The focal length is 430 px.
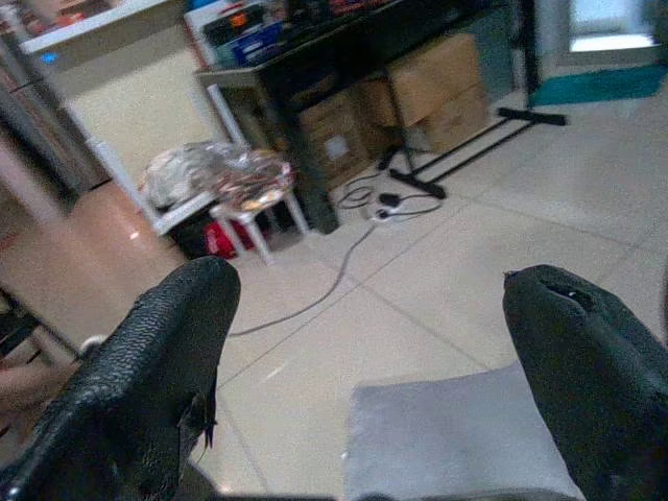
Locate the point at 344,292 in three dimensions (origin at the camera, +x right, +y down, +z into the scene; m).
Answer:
(0.012, 0.151, 1.427)

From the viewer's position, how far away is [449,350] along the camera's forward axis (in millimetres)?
1120

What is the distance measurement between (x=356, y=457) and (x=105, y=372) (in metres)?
0.911

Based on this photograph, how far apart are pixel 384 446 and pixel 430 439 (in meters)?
0.094

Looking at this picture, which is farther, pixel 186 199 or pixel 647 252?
pixel 186 199

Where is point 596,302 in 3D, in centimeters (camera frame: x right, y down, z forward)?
(4.4, 1.0, 7.4)

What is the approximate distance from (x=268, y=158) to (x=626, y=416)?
5.170ft

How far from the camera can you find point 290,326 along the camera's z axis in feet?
4.562

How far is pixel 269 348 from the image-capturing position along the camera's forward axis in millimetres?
1341

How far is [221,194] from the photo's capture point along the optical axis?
1566 mm

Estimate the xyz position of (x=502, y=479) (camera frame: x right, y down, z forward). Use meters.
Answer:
(0.293, 0.423, 0.773)

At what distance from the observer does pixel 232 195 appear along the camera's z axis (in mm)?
1550

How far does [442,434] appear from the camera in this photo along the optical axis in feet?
2.763

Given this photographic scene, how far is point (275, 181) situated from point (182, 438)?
60.92 inches

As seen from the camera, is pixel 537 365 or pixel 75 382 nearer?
pixel 75 382

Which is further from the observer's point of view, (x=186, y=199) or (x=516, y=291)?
(x=186, y=199)

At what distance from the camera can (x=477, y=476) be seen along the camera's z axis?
2.581 ft

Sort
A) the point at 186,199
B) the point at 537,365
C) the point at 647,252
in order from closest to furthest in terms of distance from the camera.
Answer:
1. the point at 537,365
2. the point at 647,252
3. the point at 186,199

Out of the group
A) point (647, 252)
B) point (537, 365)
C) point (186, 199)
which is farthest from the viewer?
point (186, 199)

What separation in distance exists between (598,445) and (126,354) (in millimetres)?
78

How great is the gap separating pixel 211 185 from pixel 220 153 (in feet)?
0.403

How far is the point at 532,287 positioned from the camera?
89 millimetres

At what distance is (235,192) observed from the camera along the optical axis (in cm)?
154.6
